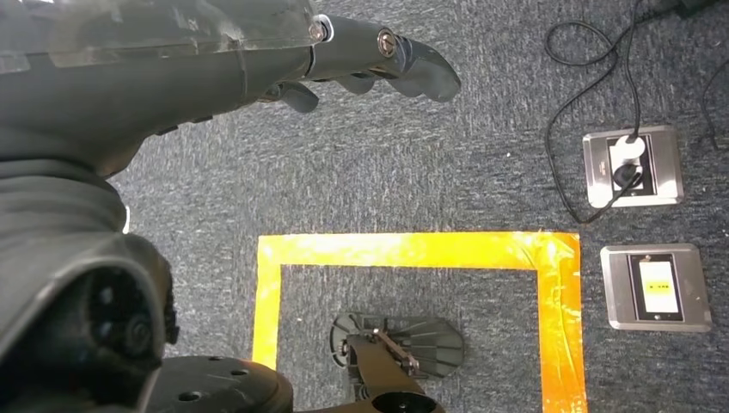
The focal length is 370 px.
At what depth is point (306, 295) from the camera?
0.758 m

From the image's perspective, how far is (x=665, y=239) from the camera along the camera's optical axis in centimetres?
53.8

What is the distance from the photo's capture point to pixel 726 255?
51.0 centimetres

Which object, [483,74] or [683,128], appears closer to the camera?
[683,128]

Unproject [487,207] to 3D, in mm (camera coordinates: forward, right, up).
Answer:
(639, 212, -8)

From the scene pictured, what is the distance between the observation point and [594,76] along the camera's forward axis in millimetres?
605

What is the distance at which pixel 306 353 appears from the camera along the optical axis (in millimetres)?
740

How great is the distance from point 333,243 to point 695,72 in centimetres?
65.5

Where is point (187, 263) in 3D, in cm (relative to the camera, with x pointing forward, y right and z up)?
(90.3, -43.2, -14.8)

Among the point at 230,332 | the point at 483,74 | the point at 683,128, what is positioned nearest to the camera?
the point at 683,128

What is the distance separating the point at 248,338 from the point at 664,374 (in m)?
0.733

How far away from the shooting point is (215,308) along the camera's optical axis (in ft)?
2.785

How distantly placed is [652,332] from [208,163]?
36.91 inches

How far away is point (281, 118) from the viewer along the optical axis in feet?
2.788

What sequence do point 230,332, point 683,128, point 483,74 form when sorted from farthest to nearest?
1. point 230,332
2. point 483,74
3. point 683,128

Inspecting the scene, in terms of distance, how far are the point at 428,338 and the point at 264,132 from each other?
57.2 cm

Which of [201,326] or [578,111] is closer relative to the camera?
[578,111]

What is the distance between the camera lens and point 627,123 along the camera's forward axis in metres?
0.579

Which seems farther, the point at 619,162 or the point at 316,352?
the point at 316,352

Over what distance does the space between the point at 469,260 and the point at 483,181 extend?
0.140 m

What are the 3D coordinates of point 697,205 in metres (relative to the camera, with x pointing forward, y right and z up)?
(0.530, 0.482, -0.003)

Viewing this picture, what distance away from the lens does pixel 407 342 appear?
64.1 cm

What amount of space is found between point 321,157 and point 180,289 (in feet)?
1.585
